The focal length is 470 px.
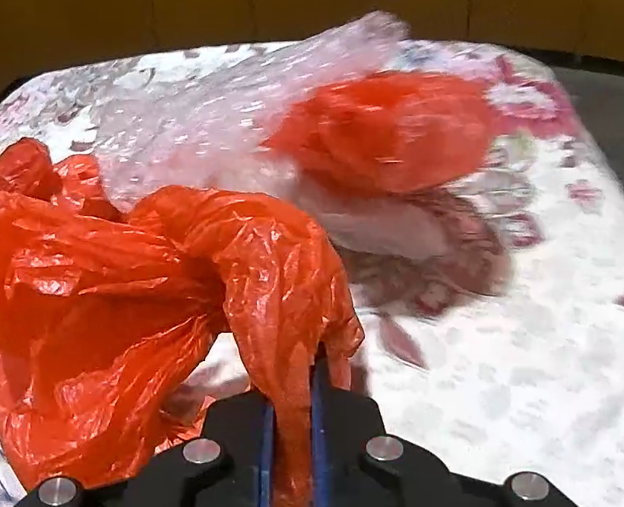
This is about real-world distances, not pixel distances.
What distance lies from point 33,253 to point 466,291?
0.165 meters

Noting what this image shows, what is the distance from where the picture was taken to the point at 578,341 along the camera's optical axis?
168 mm

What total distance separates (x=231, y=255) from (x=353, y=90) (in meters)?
0.082

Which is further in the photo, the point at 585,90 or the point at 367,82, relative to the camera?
the point at 585,90

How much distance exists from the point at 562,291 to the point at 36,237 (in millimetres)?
202

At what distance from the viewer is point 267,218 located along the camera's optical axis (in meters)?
0.109

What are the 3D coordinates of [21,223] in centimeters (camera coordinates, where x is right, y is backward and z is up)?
(-7.8, -11.0, 0.8)

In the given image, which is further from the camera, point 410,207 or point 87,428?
point 410,207

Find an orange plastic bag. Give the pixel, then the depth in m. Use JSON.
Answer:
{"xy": [112, 280], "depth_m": 0.112}

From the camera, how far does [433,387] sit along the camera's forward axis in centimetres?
16.5

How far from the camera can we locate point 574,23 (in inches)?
51.44

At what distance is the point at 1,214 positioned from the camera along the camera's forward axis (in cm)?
10.8

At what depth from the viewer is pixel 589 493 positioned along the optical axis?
4.93 inches

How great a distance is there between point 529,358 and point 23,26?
2.076 m

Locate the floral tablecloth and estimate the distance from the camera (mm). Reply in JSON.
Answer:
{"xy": [522, 356], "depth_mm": 169}

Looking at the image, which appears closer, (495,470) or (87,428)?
(87,428)

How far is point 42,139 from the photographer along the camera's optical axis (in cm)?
33.0

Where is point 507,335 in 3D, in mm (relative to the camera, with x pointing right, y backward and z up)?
(79, -177, -33)

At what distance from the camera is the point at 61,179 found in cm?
21.1
